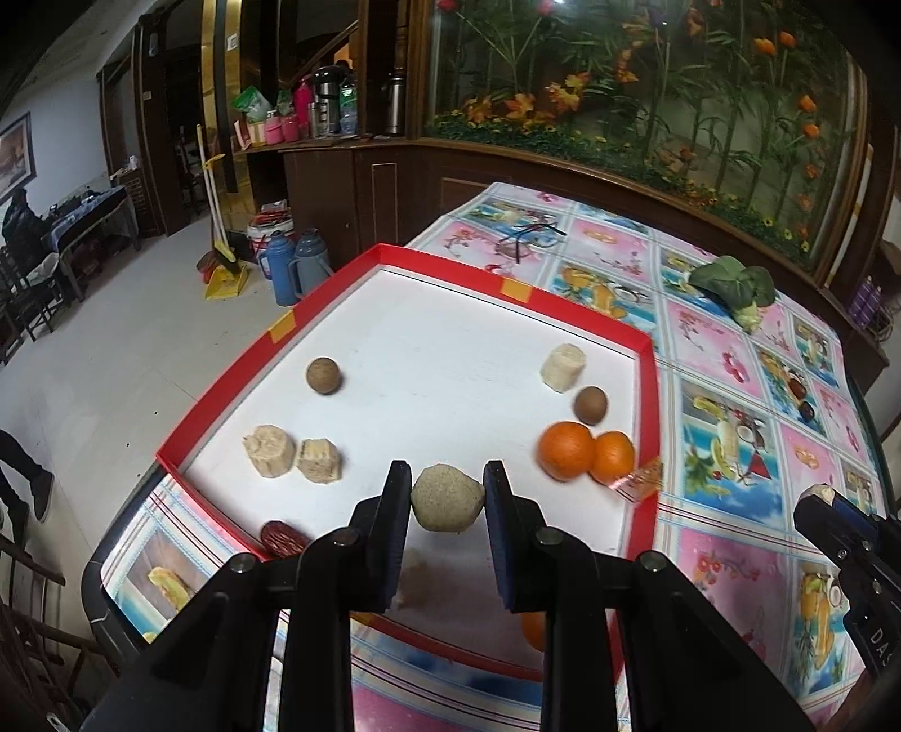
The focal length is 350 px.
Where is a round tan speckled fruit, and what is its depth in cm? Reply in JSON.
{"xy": [447, 505], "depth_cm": 11.5}
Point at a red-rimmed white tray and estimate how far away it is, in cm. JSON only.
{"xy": [647, 360], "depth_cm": 24.5}
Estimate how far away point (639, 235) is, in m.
0.449
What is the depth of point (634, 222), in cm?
47.4
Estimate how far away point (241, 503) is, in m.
0.158
